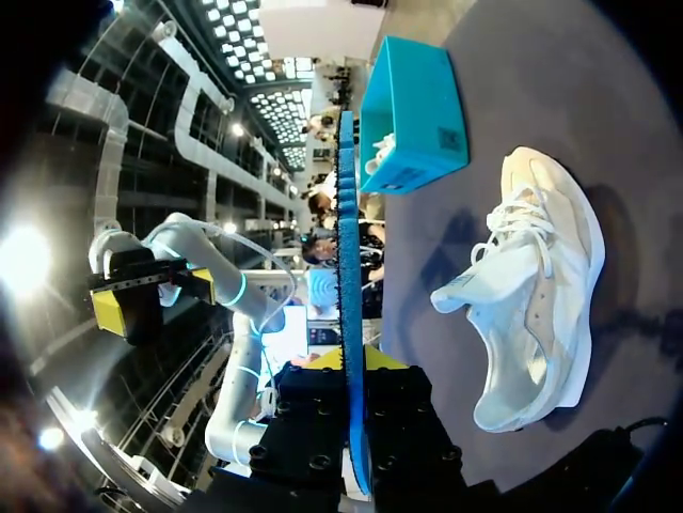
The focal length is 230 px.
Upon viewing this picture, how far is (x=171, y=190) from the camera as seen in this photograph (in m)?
3.952

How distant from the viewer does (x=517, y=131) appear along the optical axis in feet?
0.680

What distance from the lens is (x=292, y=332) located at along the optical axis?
1.840 metres

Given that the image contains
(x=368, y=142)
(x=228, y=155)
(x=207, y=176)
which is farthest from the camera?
(x=228, y=155)

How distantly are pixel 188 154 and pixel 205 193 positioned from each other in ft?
4.595

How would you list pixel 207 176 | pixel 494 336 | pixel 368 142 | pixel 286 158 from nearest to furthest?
pixel 494 336, pixel 368 142, pixel 207 176, pixel 286 158

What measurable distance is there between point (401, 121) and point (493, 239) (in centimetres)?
24.4

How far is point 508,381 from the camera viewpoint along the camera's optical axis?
15.7 cm

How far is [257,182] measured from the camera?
23.672 feet

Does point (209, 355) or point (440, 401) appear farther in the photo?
point (209, 355)

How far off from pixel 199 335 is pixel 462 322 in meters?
7.077

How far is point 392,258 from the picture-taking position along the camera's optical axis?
2.744 feet

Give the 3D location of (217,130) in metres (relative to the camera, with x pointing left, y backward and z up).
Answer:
(4.383, -5.153, 4.142)

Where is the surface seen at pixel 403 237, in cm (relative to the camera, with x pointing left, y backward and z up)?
(-15.0, -70.0, 7.9)

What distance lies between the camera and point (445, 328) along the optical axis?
0.438 m

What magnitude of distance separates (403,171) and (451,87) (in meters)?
0.214

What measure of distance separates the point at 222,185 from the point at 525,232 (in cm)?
796.8

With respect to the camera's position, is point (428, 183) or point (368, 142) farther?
point (368, 142)

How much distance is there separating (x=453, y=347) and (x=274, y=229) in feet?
25.178

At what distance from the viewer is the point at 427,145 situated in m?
0.316

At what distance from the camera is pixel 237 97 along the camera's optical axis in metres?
5.520

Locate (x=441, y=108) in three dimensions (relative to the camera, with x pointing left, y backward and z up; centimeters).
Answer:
(-15.1, -31.1, 27.5)

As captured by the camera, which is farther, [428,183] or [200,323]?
[200,323]
